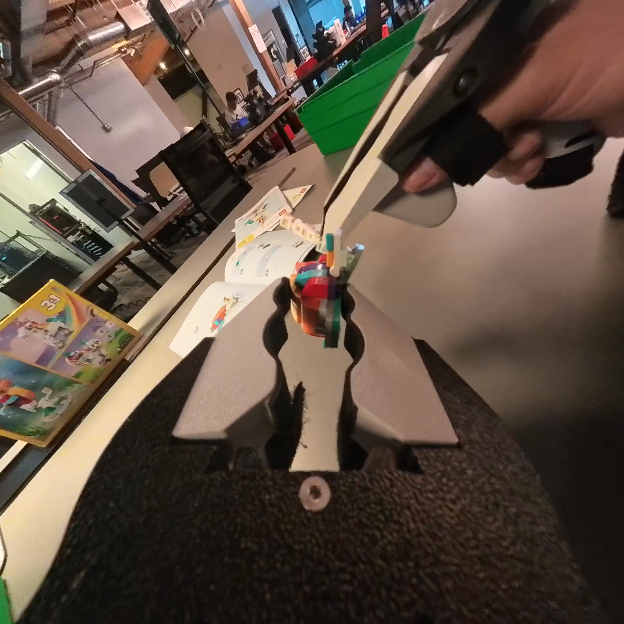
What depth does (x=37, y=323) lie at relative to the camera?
1.175 feet

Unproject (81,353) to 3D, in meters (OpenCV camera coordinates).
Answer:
(-0.346, 0.062, 0.393)

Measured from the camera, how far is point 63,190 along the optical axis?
1.612 m

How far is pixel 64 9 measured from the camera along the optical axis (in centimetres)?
375.3

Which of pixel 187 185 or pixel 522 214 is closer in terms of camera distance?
pixel 522 214

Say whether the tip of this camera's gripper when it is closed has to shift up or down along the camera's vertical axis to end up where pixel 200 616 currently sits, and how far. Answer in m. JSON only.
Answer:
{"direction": "down", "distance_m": 0.058}

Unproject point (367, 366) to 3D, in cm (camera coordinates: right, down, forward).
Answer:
(1.7, 1.7, 8.3)

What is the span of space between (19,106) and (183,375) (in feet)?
18.473

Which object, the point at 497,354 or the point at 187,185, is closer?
the point at 497,354

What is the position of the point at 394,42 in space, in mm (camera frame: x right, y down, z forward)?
(161, -525, 510)

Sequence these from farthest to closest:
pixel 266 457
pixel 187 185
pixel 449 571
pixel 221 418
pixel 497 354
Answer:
1. pixel 187 185
2. pixel 266 457
3. pixel 497 354
4. pixel 221 418
5. pixel 449 571

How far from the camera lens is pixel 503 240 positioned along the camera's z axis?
197 mm

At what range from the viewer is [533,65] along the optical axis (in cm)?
10.1

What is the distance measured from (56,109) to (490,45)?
22.531 feet

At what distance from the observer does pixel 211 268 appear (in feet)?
1.700

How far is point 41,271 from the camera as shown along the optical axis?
7.813ft

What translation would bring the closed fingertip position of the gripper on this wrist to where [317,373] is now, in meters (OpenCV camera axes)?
(0.004, 0.064, 0.055)

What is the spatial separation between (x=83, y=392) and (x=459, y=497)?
51.4 centimetres

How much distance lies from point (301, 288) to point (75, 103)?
7.718 m

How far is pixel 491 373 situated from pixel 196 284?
0.482 meters

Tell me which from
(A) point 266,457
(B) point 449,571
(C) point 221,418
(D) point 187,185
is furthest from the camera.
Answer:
(D) point 187,185

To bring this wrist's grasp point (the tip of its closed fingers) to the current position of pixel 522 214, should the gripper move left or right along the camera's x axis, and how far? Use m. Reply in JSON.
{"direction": "right", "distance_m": 0.163}

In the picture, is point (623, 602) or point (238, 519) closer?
point (238, 519)

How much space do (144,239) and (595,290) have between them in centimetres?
229.6

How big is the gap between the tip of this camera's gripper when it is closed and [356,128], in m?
0.476

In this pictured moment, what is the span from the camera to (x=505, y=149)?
118 millimetres

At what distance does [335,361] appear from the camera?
0.205 meters
